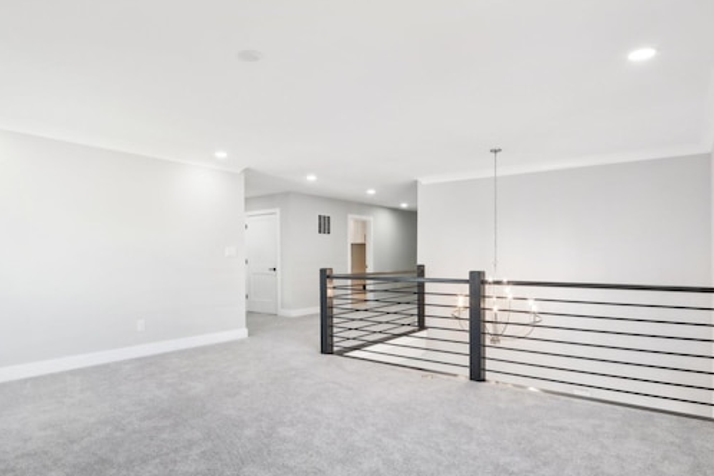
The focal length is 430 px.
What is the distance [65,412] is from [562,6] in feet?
13.3

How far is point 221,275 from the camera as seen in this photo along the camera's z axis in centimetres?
568

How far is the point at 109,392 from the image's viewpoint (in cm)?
347

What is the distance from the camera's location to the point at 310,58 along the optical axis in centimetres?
272

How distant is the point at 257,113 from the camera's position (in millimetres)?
3712

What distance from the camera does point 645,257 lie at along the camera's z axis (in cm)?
536

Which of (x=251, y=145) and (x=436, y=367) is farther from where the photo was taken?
(x=436, y=367)

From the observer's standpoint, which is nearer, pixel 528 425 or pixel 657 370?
pixel 528 425

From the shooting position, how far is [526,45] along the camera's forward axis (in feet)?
8.70

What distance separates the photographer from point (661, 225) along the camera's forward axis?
528 centimetres

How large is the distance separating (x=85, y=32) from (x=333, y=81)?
1527mm

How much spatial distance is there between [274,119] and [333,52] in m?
1.36

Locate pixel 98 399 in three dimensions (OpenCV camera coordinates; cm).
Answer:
(-208, 130, 329)

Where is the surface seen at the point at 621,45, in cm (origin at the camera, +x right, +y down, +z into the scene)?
(155, -114, 270)

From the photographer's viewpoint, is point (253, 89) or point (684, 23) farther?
point (253, 89)

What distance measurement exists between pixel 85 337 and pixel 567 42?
4.91 m

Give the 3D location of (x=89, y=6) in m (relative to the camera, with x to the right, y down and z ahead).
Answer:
(-1.32, -1.13, 2.08)

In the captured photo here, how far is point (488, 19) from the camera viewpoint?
235cm

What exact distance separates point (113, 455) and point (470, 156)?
4.81 m

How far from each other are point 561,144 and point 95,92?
456 centimetres

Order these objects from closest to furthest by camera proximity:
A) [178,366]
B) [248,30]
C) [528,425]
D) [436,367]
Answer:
[248,30] < [528,425] < [178,366] < [436,367]

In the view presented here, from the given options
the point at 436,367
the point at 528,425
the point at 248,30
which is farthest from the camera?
the point at 436,367

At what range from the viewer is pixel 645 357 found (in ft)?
17.4
